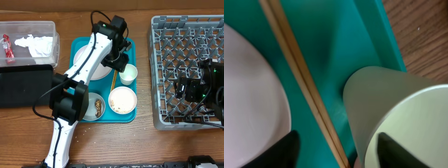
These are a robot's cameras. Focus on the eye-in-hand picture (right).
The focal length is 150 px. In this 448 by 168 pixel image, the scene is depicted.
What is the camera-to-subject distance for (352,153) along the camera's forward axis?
0.634 ft

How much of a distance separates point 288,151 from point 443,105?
0.339 feet

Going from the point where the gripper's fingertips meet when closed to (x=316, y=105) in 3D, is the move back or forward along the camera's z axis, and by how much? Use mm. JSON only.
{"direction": "forward", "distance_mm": 62}

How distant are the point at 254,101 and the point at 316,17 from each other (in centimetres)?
9.6

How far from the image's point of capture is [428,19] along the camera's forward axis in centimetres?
14.8

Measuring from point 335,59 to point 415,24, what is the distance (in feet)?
0.283

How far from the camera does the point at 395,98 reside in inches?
3.10

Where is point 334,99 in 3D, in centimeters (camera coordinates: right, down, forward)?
(-0.1, 1.6, 16.1)

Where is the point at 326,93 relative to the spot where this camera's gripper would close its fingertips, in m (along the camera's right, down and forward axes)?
(-0.011, -0.024, 0.061)

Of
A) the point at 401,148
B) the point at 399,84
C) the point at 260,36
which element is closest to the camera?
the point at 401,148

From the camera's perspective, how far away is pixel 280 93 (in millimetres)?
141

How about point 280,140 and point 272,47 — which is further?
point 272,47

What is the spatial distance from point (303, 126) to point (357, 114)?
0.085 meters

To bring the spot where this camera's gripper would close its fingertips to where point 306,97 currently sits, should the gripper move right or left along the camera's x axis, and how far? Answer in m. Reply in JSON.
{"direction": "left", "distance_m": 0.029}

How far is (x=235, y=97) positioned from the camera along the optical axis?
139 mm

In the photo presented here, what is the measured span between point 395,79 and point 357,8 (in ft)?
0.239

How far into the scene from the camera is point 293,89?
147 mm

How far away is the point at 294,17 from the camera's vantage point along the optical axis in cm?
12.6

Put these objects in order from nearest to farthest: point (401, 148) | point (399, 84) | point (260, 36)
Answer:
point (401, 148) < point (399, 84) < point (260, 36)

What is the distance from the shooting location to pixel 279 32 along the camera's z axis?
12.5 cm

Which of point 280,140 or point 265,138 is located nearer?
point 280,140

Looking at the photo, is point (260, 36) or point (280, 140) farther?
point (260, 36)

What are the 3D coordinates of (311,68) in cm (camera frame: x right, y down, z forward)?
(-2.3, -1.5, 14.4)

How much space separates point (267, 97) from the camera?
0.467 feet

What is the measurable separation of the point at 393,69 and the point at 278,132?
13.4cm

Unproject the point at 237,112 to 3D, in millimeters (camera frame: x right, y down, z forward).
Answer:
(-93, 27, 144)

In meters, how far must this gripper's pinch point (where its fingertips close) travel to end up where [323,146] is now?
0.095
